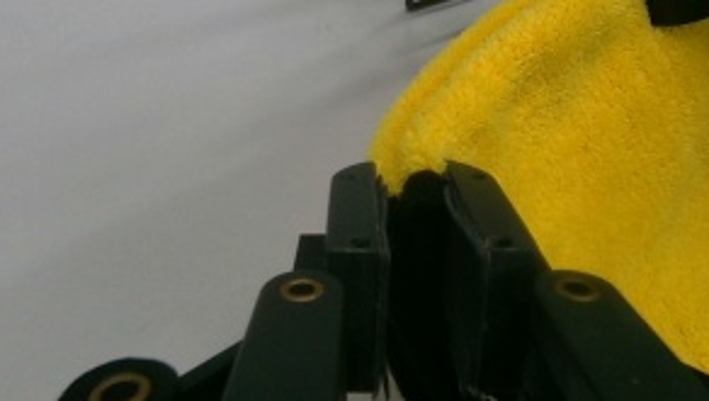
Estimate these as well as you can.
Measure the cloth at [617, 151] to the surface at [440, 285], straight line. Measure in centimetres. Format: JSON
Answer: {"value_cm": 10.0}
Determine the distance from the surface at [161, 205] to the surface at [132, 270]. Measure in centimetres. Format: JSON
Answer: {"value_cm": 2.6}
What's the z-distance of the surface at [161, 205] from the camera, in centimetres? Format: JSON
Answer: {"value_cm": 18.7}
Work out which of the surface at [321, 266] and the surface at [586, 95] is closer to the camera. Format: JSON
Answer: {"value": "surface at [321, 266]"}
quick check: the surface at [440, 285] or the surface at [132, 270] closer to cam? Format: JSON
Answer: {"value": "surface at [440, 285]"}
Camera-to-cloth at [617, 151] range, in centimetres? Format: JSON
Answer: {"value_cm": 16.1}
